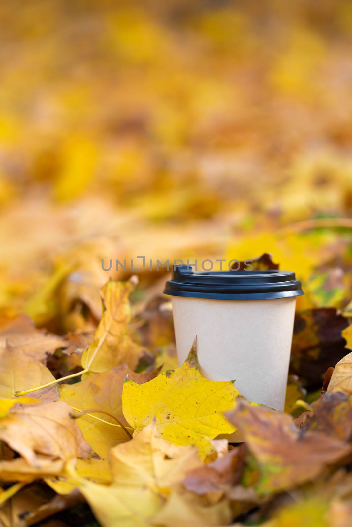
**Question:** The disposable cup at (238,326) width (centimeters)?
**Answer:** approximately 9.4 cm

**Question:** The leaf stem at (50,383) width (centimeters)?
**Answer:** approximately 0.2 cm

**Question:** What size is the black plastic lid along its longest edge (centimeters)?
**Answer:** approximately 8.6 cm

